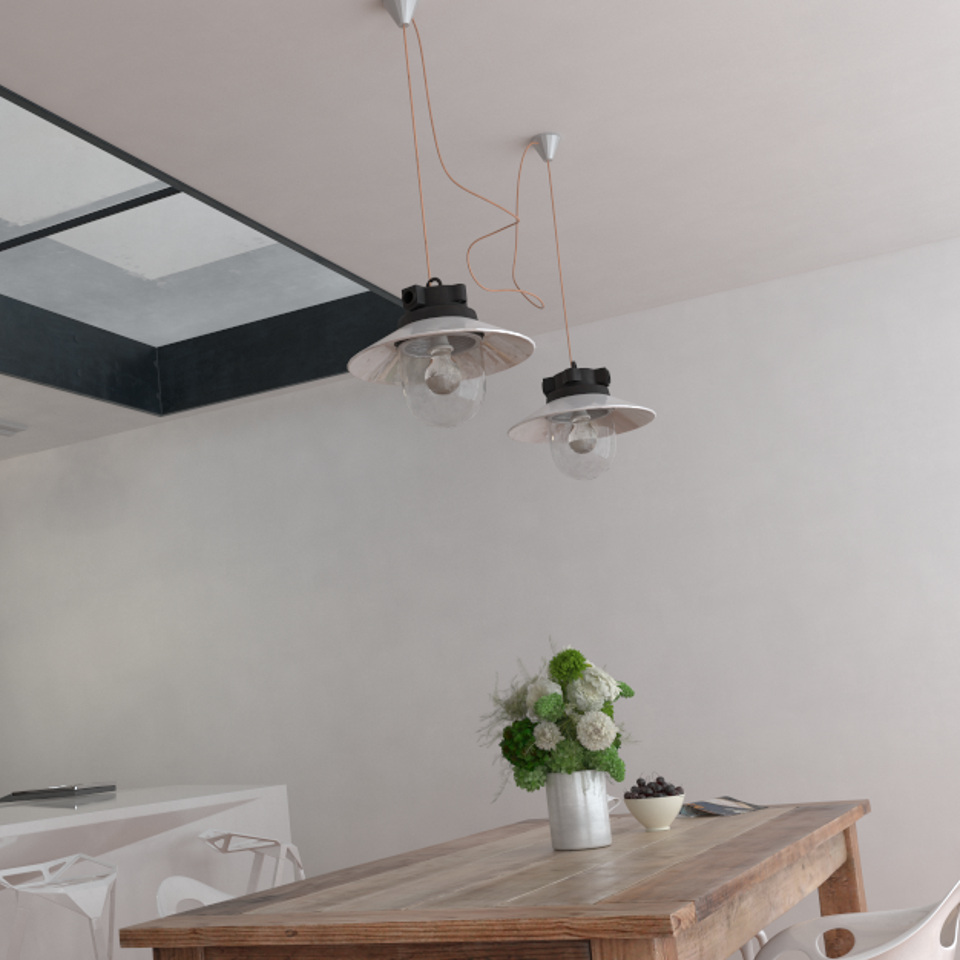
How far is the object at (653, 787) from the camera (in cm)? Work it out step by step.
Edges: (623, 794), (683, 790)
Real span ≈ 14.5 cm
Apparent span = √((683 - 623)² + (794 - 790)²) = 60 px
Focal length ≈ 1360 px
Distance = focal length × real span / apparent span = 1360 × 14.5 / 60 = 328.7 cm
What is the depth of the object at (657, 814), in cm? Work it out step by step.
Edges: (625, 804), (684, 800)
Real span ≈ 14.2 cm
Apparent span = √((684 - 625)² + (804 - 800)²) = 59 px
Distance = focal length × real span / apparent span = 1360 × 14.2 / 59 = 327.3 cm
